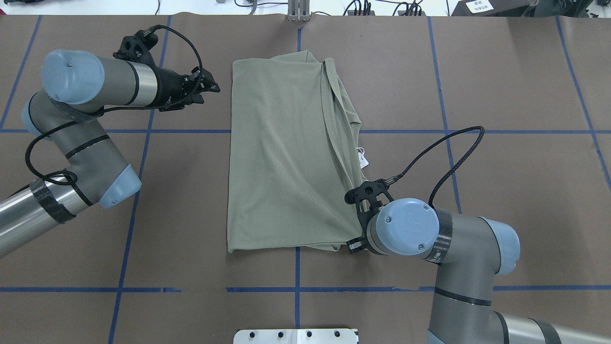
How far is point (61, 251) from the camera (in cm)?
78.0
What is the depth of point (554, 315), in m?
0.743
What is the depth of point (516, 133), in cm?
90.2
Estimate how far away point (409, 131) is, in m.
0.903
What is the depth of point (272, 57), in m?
0.946
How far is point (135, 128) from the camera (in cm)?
89.6
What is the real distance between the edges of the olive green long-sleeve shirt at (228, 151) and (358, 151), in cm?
33.6
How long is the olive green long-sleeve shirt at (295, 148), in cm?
55.8
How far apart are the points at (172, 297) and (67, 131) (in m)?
0.412
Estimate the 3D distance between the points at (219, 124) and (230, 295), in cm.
43.6
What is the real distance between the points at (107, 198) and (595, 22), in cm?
141.7
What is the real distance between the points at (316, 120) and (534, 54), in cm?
68.8
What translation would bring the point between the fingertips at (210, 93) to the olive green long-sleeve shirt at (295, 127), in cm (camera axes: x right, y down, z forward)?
19.3, 6.3, 11.6
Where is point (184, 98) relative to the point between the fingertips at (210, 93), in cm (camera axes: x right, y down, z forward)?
-1.6, 3.7, -12.3
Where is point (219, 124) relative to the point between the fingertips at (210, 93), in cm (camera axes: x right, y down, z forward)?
-1.1, 5.3, 12.8
